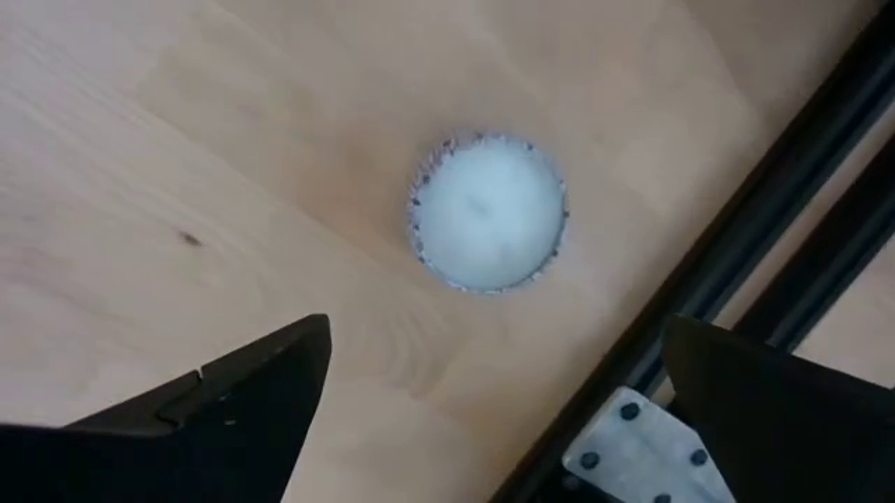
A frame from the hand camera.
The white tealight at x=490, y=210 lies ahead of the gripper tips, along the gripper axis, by 6.9 centimetres.
